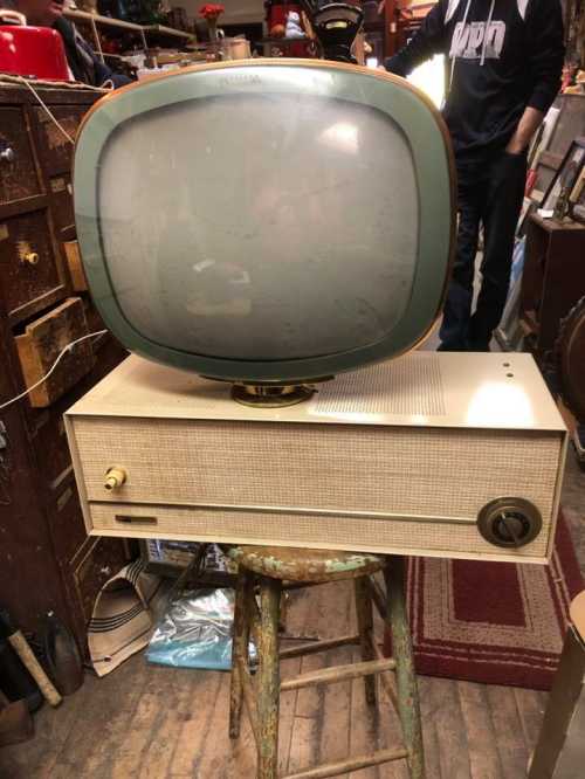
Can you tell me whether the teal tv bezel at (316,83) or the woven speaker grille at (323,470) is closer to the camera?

The teal tv bezel sits closer.

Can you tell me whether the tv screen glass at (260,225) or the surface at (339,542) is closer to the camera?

The tv screen glass at (260,225) sits closer.

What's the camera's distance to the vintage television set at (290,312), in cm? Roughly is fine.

About 125 centimetres from the camera.

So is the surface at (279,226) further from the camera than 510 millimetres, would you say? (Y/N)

Y.

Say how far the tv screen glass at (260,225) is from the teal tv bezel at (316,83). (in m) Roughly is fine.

About 0.19 metres apart.

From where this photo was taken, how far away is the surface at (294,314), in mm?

Approximately 1253 millimetres.

